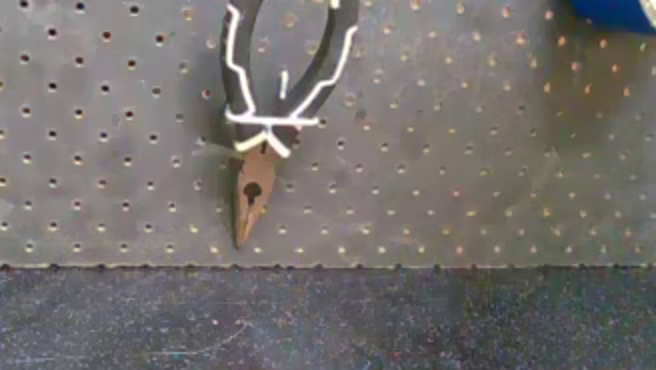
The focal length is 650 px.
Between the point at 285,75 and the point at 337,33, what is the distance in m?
0.050

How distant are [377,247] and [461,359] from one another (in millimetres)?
84

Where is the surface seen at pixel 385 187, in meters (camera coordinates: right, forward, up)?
(0.031, 0.390, -0.001)

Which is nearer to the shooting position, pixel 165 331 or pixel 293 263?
pixel 165 331

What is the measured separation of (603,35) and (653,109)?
0.064 meters

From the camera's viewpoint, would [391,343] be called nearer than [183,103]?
No

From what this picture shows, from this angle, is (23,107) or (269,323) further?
(269,323)

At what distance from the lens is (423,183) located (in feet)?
1.305

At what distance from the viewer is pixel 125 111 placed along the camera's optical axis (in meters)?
0.320

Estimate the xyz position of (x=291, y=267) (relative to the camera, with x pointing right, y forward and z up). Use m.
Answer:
(-0.023, 0.393, -0.049)

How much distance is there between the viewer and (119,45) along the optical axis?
30.6cm

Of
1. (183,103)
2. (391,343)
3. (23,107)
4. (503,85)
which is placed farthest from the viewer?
(503,85)

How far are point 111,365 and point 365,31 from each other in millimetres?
210

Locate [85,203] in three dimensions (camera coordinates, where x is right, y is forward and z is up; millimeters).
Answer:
(-131, 333, -10)

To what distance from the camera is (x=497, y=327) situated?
0.387 meters

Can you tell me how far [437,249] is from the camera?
1.383ft

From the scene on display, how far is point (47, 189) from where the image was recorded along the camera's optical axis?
0.323 meters

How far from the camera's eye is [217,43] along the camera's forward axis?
0.322 m

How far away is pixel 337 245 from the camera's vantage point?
1.302 ft

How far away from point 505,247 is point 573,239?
0.153ft

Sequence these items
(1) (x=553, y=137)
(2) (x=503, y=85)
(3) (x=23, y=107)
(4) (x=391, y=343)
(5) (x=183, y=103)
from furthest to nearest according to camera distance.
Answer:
(1) (x=553, y=137) → (2) (x=503, y=85) → (4) (x=391, y=343) → (5) (x=183, y=103) → (3) (x=23, y=107)

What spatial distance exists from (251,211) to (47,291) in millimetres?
120

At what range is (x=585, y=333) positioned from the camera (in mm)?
401
